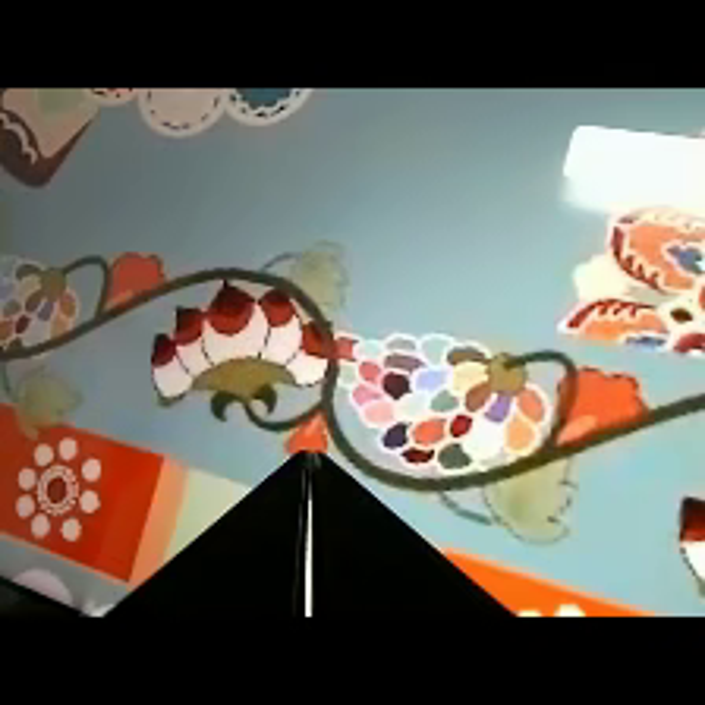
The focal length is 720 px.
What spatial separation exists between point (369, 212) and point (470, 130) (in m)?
0.066

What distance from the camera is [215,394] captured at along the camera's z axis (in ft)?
1.352

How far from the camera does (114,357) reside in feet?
1.436

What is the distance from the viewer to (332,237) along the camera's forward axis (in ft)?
1.309

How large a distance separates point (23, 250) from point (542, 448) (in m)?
0.344

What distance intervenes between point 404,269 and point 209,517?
6.87 inches

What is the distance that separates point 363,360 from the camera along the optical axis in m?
0.384

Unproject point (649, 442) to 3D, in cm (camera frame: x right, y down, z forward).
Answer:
(15.8, 2.4, 33.3)

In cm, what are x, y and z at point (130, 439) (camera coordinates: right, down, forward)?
(-10.4, 2.8, 42.8)

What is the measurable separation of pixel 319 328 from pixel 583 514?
163mm

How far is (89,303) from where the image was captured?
449 mm

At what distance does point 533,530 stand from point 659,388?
8.7cm

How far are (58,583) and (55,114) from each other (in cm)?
30.1

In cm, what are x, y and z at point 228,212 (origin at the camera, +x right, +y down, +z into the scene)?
(-4.5, -10.5, 42.3)

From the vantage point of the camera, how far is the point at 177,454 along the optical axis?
41.7 centimetres

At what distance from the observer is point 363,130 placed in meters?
0.400

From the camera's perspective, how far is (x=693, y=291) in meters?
0.332

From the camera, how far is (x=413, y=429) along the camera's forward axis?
0.370 metres
